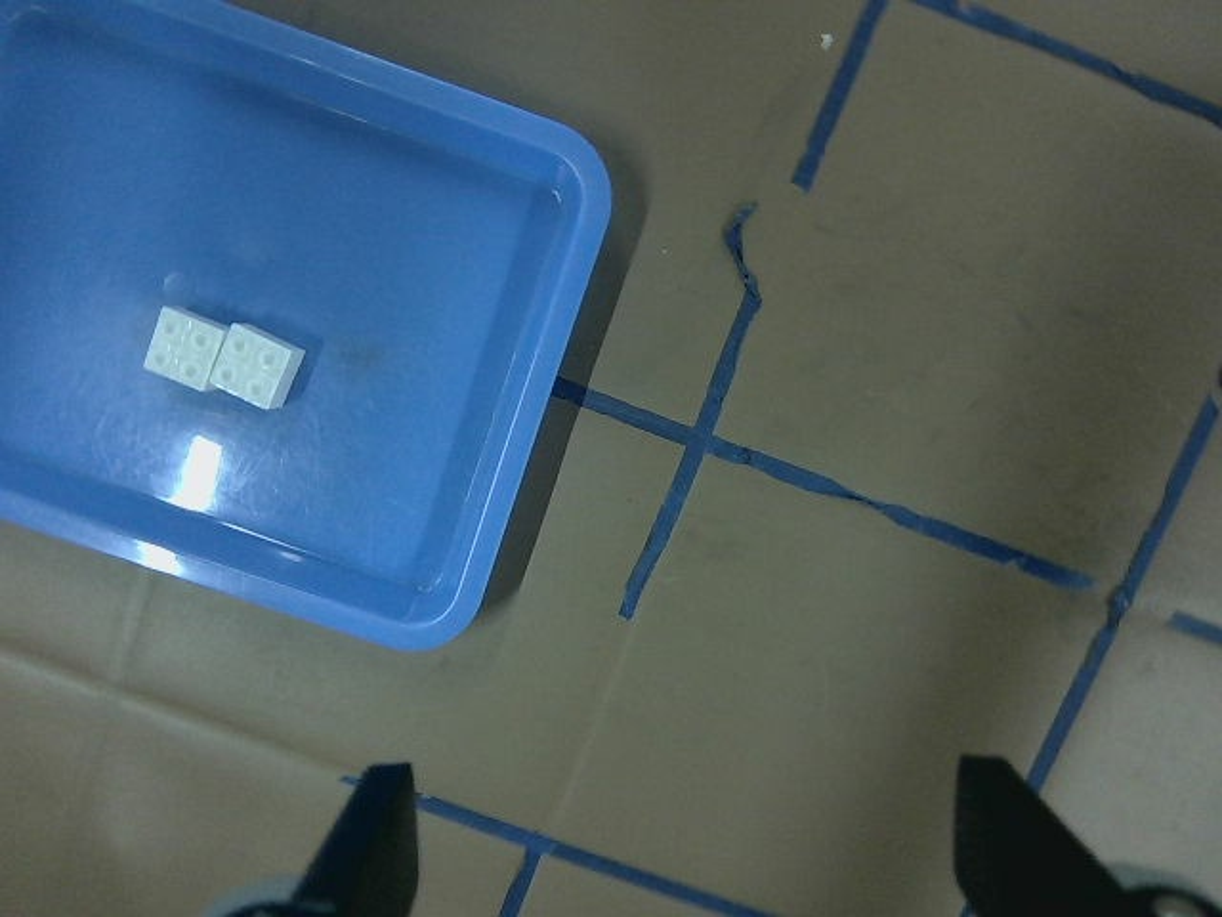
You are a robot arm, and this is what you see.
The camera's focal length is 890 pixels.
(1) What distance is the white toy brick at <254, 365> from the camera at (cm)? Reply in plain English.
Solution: Depth: 43.3cm.
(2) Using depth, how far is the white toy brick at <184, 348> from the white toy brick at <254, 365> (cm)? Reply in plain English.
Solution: Close to 3.5cm.
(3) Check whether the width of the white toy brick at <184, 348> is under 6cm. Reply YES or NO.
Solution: YES
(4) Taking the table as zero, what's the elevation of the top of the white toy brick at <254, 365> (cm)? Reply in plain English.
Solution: Its top is 2.0cm up.
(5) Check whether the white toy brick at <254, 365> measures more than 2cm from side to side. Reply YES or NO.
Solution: YES
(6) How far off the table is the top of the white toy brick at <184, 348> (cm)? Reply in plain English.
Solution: It reaches 2.0cm.
